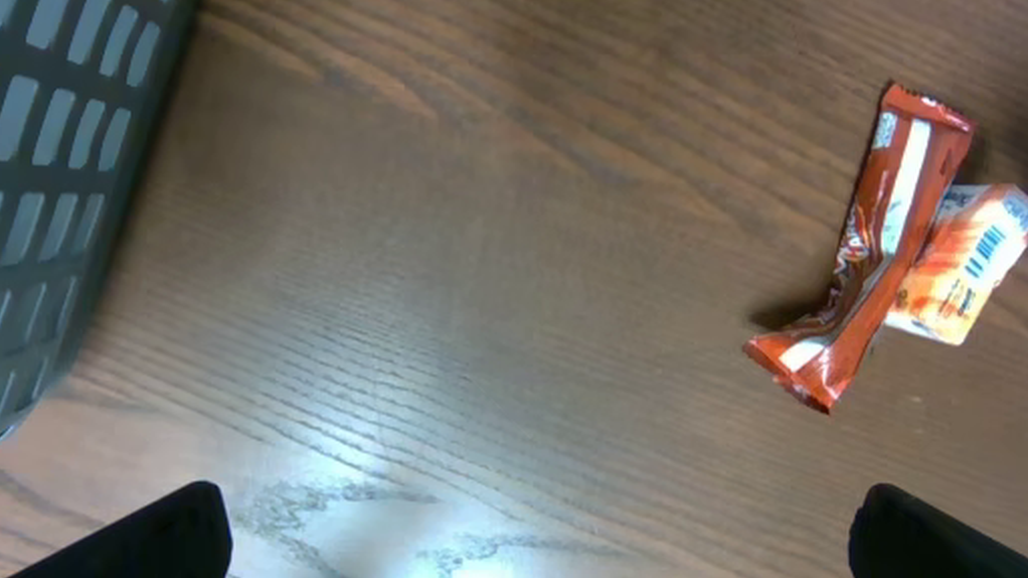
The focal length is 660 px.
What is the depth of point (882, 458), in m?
0.36
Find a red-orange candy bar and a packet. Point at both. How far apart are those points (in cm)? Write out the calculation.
Red-orange candy bar: pixel (811, 355), depth ≈ 31.2 cm
Packet: pixel (990, 218), depth ≈ 29.5 cm
Gap across the image ≈ 9.9 cm
Depth gap = 31.2 − 29.5 = 1.7 cm
Distance = √(gap across the image² + depth gap²) = √(9.9² + 1.7²) = 10.0 cm
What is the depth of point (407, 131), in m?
0.32
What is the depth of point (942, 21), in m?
0.34
